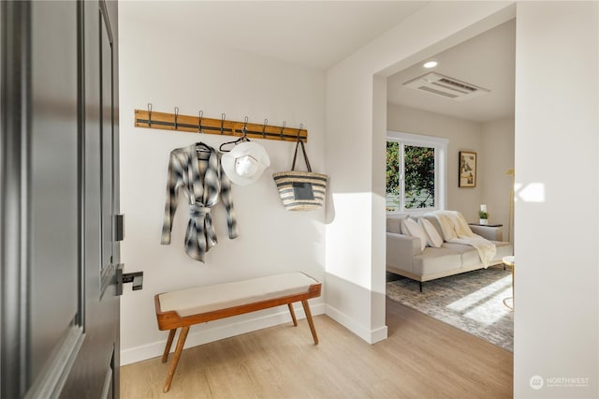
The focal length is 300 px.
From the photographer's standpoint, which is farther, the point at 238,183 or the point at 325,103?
the point at 325,103

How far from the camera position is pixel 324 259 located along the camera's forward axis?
319 cm

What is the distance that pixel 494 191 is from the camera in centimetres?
586

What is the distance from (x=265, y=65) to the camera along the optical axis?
2836mm

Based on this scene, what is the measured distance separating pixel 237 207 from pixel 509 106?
14.9 ft

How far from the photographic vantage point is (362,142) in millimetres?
2666

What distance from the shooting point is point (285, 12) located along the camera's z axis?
216 centimetres

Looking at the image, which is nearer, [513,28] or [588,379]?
[588,379]

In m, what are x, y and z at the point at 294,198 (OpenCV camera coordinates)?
(-0.05, -0.01, 2.77)

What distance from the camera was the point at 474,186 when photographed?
589 centimetres

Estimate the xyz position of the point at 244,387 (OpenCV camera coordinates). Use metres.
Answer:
(-0.36, 1.22, 1.98)

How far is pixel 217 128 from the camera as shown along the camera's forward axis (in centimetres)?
259

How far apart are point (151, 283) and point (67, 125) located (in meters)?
2.24

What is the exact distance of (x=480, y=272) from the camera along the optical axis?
470 cm

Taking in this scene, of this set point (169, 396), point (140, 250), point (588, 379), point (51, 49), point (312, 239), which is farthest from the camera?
point (312, 239)

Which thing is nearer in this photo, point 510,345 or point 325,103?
point 510,345

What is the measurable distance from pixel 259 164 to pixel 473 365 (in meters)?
2.19

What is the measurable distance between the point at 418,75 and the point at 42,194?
146 inches

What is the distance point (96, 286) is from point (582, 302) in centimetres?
182

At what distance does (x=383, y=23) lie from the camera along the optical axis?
229 cm

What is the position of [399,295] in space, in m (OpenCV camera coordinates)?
(1.22, 1.17, 3.73)

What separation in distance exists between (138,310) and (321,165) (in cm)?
206

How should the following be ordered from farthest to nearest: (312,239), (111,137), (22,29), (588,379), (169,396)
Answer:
1. (312,239)
2. (169,396)
3. (588,379)
4. (111,137)
5. (22,29)
